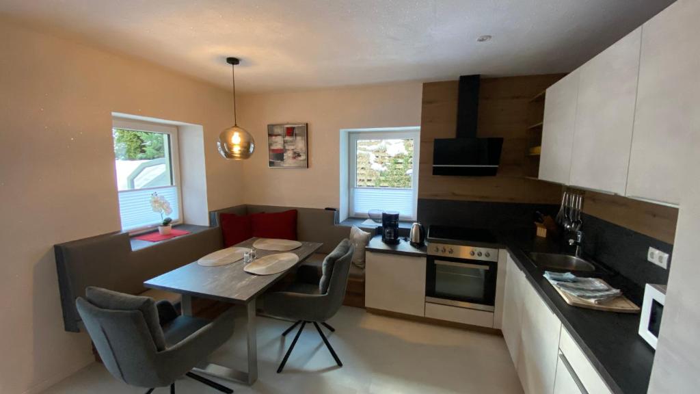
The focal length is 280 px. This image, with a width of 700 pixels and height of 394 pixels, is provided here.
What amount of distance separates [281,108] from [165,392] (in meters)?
2.94

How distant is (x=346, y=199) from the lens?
364cm

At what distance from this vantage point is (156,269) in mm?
2521

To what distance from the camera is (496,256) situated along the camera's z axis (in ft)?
7.83

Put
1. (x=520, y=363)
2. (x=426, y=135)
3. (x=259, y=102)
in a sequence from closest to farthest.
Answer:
(x=520, y=363) < (x=426, y=135) < (x=259, y=102)

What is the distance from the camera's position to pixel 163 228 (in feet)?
9.18

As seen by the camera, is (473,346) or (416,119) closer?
(473,346)

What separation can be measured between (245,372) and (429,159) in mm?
2554

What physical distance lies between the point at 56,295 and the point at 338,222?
2446 mm

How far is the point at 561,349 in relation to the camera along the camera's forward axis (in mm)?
1305

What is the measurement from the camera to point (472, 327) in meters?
2.57

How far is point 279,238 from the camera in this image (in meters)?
3.31

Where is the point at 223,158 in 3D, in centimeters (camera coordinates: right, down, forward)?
(-155, -47, 340)

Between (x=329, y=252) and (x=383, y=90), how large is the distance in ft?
6.49

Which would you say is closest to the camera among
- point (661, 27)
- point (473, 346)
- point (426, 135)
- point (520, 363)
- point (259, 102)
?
point (661, 27)

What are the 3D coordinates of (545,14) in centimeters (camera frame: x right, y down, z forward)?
(111, -103, 157)

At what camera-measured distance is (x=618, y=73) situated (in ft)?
4.37

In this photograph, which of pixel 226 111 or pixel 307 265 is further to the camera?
pixel 226 111

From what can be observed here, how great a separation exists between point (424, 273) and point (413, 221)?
3.04ft

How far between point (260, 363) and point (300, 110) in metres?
2.68

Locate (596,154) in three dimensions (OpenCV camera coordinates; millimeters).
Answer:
(1331, -231, 1498)

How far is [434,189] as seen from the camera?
3.06 metres

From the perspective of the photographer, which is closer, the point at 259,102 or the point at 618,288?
the point at 618,288
